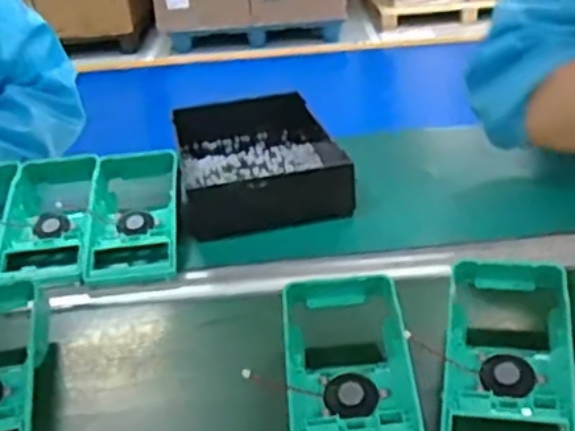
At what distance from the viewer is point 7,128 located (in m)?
0.97

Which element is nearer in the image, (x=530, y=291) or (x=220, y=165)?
(x=530, y=291)

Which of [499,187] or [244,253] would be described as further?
[499,187]

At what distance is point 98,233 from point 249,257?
0.14 metres

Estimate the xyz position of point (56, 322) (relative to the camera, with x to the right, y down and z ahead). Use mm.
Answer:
(-183, 84, 616)

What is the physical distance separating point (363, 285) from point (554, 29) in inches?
12.59

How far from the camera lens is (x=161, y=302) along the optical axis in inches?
24.78

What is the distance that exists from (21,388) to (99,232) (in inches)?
8.06

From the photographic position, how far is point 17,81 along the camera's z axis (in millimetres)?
1006

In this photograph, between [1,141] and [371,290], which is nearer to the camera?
[371,290]

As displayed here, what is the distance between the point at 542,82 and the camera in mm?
712

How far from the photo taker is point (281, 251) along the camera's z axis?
0.73 m

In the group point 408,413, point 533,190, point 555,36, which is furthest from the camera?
point 533,190

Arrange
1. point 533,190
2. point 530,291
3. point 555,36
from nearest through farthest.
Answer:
point 530,291
point 555,36
point 533,190

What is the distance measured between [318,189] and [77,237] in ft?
0.73

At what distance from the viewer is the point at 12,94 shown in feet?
3.27

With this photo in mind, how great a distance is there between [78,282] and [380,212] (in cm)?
30.5

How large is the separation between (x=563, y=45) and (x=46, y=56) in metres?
0.67

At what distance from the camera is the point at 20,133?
983 mm

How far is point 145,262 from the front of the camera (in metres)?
0.68

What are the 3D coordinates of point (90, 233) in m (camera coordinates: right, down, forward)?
(-0.176, 0.017, 0.696)

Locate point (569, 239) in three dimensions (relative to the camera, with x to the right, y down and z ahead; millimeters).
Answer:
(249, 21, 672)

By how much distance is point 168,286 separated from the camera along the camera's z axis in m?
0.65
